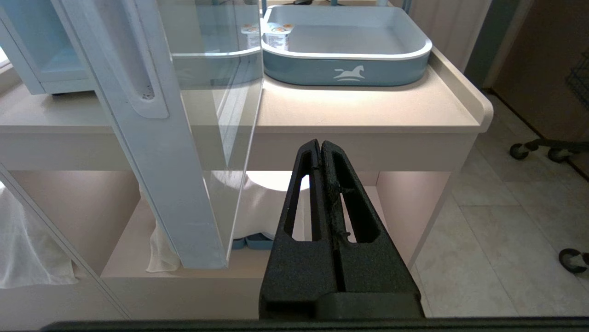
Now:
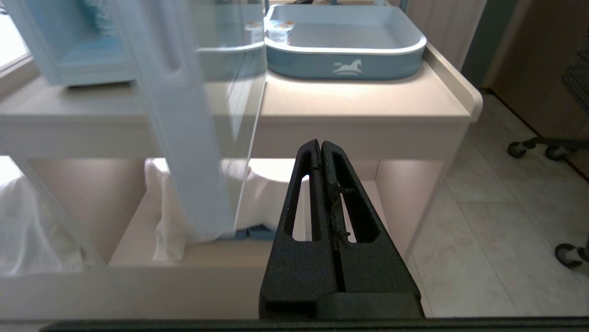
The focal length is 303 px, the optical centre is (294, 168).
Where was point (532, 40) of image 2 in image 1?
[534, 40]
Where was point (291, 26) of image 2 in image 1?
[289, 30]
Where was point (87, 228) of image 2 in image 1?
[77, 240]
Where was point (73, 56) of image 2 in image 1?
[58, 63]
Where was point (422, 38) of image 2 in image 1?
[428, 42]
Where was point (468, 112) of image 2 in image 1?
[477, 122]
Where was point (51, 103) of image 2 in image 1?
[35, 112]
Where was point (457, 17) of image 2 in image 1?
[461, 17]
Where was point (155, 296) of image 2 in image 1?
[150, 307]
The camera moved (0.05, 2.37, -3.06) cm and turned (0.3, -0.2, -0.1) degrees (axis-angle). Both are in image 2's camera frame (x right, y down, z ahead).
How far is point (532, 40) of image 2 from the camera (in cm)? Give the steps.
Same point in image 1: (534, 40)
Lens distortion: small
With the camera's turn undone = (534, 40) rotated by (-0.3, 0.2, 0.1) degrees = (535, 42)
Shift in x = 535 - 532 = 3 px, too small to triangulate
Depth by eye ≈ 196.6 cm
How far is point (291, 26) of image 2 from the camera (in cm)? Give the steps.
Same point in image 1: (289, 30)
Lens distortion: small
With the camera's turn undone = (289, 30) rotated by (-0.3, 0.2, 0.1) degrees = (290, 32)
Shift in y = 32 - 26 = 6 px, too small to triangulate
Depth by eye ≈ 63.1 cm
